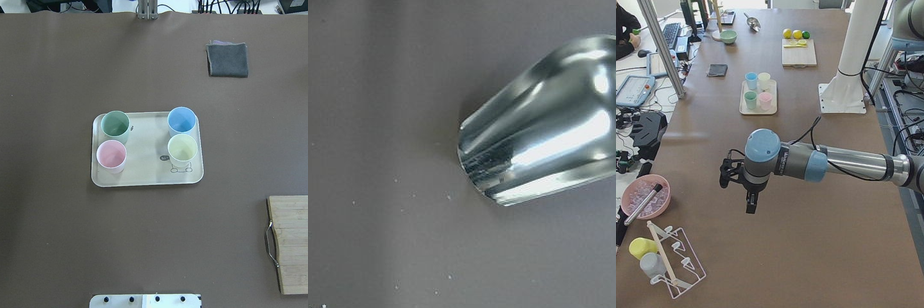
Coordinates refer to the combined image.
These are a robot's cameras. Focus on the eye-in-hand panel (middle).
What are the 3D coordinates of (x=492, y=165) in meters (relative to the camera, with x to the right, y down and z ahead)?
(0.023, 0.008, 0.355)

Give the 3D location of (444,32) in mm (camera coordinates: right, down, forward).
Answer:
(-14, -94, 366)

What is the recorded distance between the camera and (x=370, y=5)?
36.4cm

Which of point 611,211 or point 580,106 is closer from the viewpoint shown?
point 580,106

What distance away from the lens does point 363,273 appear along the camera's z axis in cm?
36.1

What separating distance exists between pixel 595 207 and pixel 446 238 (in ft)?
0.383

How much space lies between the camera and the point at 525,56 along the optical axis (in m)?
0.369

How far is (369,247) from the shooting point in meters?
0.361

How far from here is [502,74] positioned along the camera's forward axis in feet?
1.206

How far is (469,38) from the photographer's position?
0.367 m

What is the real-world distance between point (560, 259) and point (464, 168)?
0.103 metres

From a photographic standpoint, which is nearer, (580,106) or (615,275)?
(580,106)

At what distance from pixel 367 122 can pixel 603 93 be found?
0.578ft

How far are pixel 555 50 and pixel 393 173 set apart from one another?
0.493 feet

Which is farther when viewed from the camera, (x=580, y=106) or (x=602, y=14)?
(x=602, y=14)

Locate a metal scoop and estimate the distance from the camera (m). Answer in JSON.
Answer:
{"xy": [563, 118], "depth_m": 0.348}

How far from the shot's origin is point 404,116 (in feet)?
1.194

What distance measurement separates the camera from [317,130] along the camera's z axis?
360 mm
